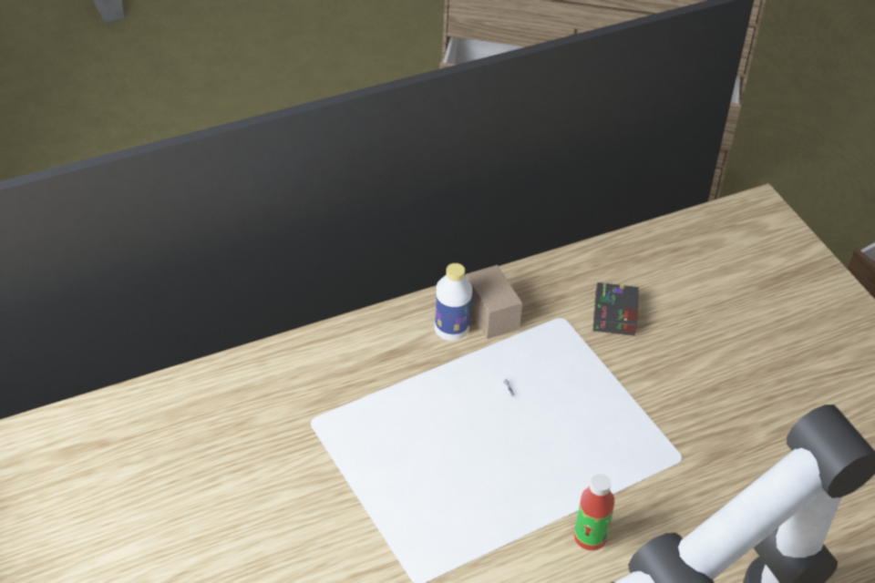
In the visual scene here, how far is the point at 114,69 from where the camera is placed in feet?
14.753

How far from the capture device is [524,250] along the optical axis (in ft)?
9.687

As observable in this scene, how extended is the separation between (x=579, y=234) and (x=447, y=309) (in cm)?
59.9

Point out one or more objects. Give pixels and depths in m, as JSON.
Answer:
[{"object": "box", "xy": [615, 309], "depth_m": 2.560}]

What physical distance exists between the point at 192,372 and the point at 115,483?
0.252m

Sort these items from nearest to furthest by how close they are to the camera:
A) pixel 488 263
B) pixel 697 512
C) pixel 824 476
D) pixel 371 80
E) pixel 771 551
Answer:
pixel 824 476 < pixel 771 551 < pixel 697 512 < pixel 488 263 < pixel 371 80

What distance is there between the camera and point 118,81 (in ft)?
14.622

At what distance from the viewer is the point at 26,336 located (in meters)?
2.522

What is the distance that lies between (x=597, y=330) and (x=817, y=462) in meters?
0.694

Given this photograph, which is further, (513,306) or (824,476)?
(513,306)

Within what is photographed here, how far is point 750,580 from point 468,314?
2.158 feet

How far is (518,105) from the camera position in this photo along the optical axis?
8.723ft

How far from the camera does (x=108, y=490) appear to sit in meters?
2.287

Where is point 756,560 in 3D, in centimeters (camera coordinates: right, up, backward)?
(47.8, -40.4, -219.9)

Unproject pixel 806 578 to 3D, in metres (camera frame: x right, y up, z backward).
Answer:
(0.524, -0.409, -2.081)

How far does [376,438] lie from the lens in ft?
7.795

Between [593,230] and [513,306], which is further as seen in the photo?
[593,230]

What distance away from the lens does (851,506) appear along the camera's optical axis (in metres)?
2.318
